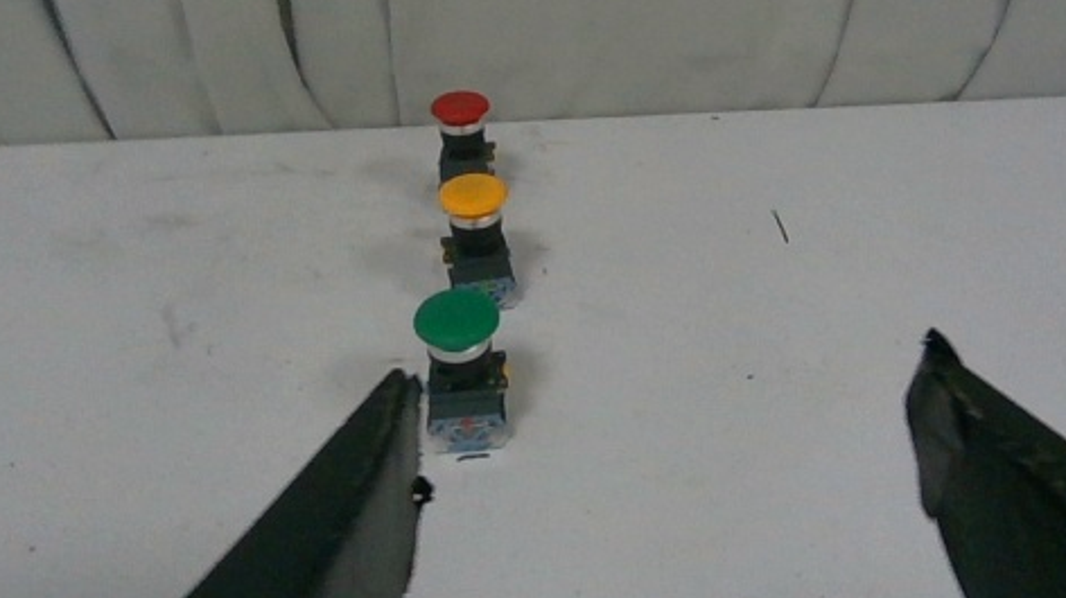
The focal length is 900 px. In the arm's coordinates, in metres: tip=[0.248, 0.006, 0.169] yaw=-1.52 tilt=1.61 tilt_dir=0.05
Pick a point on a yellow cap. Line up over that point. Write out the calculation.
Yellow cap: pixel (473, 197)
Going straight down, the gripper lands: below the image
Gap right in the image ≈ -0.057 m
Gap up in the image ≈ 0.346 m
Image right, in the arm's axes = (cos(yaw), sin(yaw)) = (cos(-1.52), sin(-1.52)) = (0.051, -0.999)
Image up, in the arm's axes = (-sin(yaw), cos(yaw)) = (0.999, 0.051)
Move = gap right · image right + gap up · image up = -0.057 · (0.051, -0.999) + 0.346 · (0.999, 0.051) = (0.343, 0.075) m
New position = tip + move = (0.248, 0.006) + (0.343, 0.075) = (0.591, 0.081) m
Distance to move = √(0.343² + 0.075²) = 0.351 m
Lined up before the move (within 0.02 m)? 0.351 ≥ 0.02, so no
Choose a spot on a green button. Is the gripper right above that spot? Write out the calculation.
Green button: pixel (457, 321)
Going straight down, the gripper lands: below the image
Gap right in the image ≈ -0.056 m
Gap up in the image ≈ 0.242 m
Image right, in the arm's axes = (cos(yaw), sin(yaw)) = (cos(-1.52), sin(-1.52)) = (0.051, -0.999)
Image up, in the arm's axes = (-sin(yaw), cos(yaw)) = (0.999, 0.051)
Move = gap right · image right + gap up · image up = -0.056 · (0.051, -0.999) + 0.242 · (0.999, 0.051) = (0.239, 0.068) m
New position = tip + move = (0.248, 0.006) + (0.239, 0.068) = (0.487, 0.074) m
Distance to move = √(0.239² + 0.068²) = 0.248 m
Lined up (within 0.02 m)? 0.248 ≥ 0.02, so no
